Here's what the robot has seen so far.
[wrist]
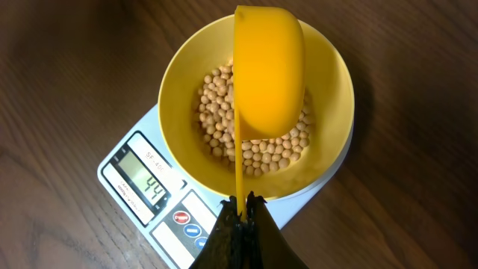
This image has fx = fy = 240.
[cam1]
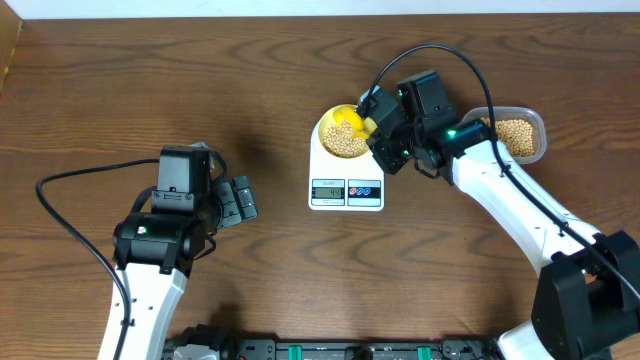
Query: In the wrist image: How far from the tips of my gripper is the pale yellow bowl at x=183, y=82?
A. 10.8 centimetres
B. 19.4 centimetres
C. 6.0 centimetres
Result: A. 10.8 centimetres
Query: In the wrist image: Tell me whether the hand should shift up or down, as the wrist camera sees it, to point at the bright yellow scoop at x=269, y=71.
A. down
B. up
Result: B. up
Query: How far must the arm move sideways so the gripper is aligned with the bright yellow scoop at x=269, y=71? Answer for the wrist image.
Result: Right 1.4 centimetres.
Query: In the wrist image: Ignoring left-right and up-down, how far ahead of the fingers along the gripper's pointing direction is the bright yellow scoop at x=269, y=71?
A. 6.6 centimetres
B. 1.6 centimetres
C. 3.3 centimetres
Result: C. 3.3 centimetres
